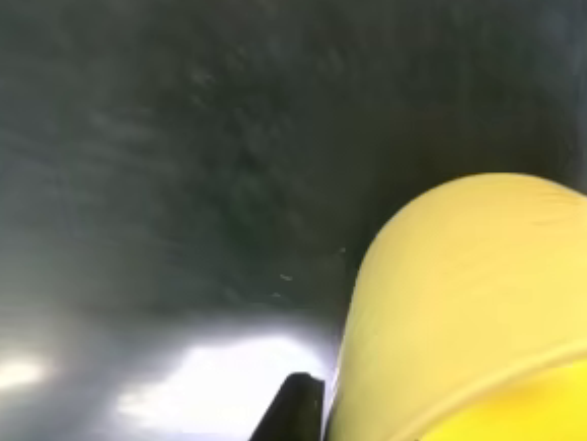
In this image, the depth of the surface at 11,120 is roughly 17 centimeters.
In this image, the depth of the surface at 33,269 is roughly 18 centimeters.
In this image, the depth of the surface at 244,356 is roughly 19 centimeters.
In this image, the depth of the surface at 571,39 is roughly 20 centimeters.
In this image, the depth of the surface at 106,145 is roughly 18 centimeters.
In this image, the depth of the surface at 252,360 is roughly 19 centimeters.
